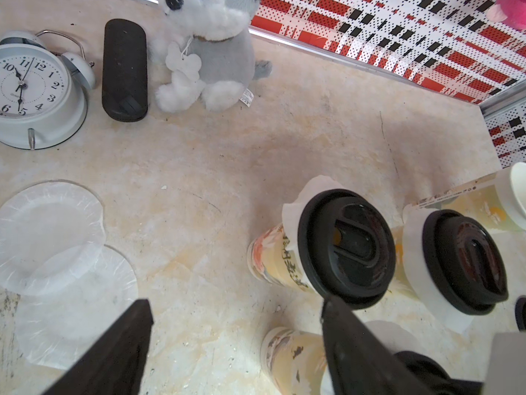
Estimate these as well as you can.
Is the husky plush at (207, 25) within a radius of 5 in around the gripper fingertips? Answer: Nope
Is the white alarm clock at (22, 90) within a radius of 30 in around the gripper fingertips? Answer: Yep
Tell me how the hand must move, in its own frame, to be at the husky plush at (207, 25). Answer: 1.2 in left, 3.7 in up, 9.9 in forward
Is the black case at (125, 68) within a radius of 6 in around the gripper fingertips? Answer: Nope
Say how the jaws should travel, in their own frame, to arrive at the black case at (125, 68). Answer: 6.2 in left, 1.8 in up, 12.4 in forward
